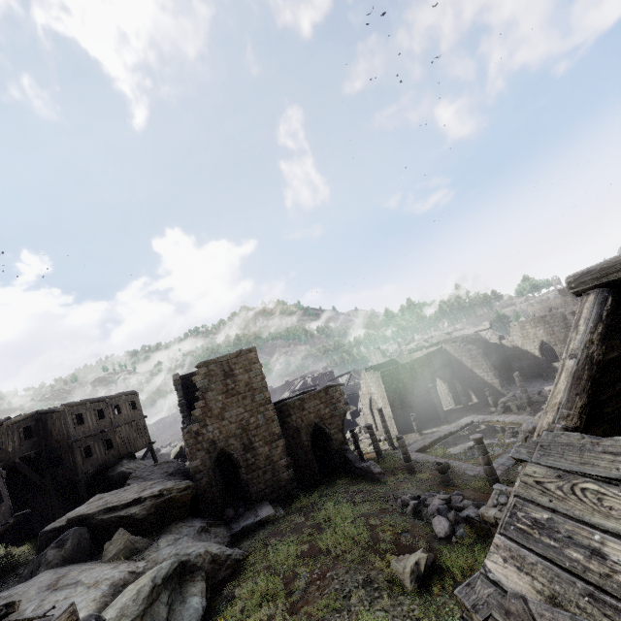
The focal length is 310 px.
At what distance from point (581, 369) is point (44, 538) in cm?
2489

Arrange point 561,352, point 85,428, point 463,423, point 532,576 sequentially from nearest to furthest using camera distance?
1. point 532,576
2. point 85,428
3. point 463,423
4. point 561,352

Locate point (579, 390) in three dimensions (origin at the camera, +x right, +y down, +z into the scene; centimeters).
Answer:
(360, 107, 415)

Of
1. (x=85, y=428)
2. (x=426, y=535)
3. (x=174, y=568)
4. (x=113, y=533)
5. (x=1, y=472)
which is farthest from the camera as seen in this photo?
(x=85, y=428)

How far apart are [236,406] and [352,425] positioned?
24.8 meters

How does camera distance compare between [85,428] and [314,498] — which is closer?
[314,498]

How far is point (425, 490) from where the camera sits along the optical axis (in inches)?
698

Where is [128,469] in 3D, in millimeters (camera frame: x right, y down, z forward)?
(-14951, 13037, 25516)

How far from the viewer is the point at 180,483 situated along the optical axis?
703 inches

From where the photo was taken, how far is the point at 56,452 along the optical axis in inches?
947

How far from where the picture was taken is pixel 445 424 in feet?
103

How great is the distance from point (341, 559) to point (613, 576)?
1151 cm

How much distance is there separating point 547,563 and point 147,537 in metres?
18.6

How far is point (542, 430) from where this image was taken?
12.9 ft

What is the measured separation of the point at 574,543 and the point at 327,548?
1252 cm

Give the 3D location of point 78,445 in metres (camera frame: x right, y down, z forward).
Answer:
(-18.45, 10.75, 24.66)

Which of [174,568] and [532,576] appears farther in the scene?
[174,568]

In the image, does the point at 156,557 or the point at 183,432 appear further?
the point at 183,432

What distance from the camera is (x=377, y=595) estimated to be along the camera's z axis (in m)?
9.67

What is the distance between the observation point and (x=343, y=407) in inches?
961

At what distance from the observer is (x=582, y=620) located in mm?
2367

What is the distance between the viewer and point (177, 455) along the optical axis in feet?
116

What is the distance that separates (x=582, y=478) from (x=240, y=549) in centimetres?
1736
